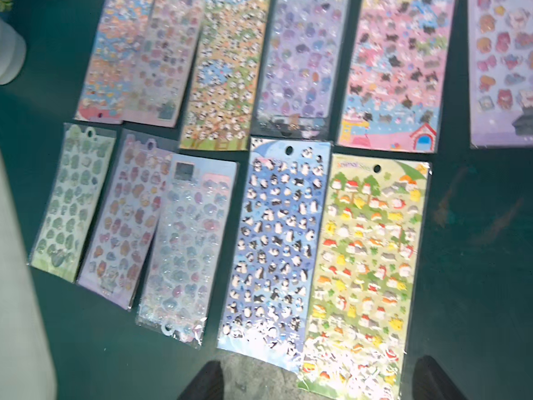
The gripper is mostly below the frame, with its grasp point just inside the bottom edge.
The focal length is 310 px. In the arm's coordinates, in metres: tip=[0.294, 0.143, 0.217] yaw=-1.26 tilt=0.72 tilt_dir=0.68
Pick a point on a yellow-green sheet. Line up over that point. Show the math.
Yellow-green sheet: at (366, 279)
Spot straight below the gripper: (379, 313)
Offset right in the image: about -0.011 m
Offset up in the image: about 0.030 m
Image right, in the arm's axes = (cos(yaw), sin(yaw)) = (cos(-1.26), sin(-1.26)) = (0.306, -0.952)
Image up, in the arm's axes = (-sin(yaw), cos(yaw)) = (0.952, 0.306)
Move = offset right * image right + offset up * image up = -0.011 * (0.306, -0.952) + 0.030 * (0.952, 0.306) = (0.025, 0.020) m
New position = tip + move = (0.294, 0.143) + (0.025, 0.020) = (0.319, 0.163) m
Distance to move = sqrt(0.025^2 + 0.020^2) = 0.032 m
Lined up to begin with (within 0.02 m)? 0.032 >= 0.02, so no
